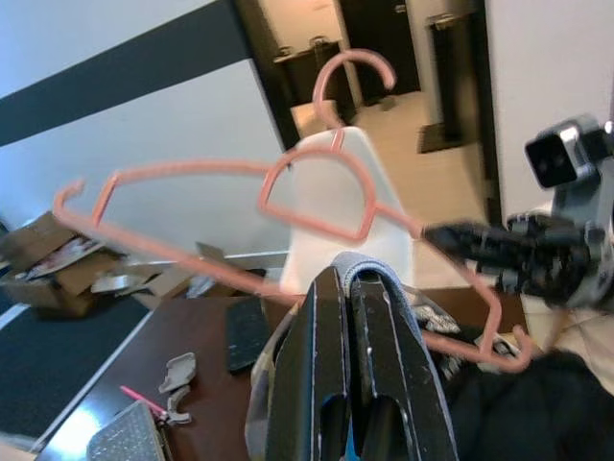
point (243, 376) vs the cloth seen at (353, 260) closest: the cloth seen at (353, 260)
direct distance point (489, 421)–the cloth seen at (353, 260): 328 mm
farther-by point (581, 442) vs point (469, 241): 61 mm
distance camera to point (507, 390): 359 mm
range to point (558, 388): 355 mm
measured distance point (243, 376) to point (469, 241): 465 mm
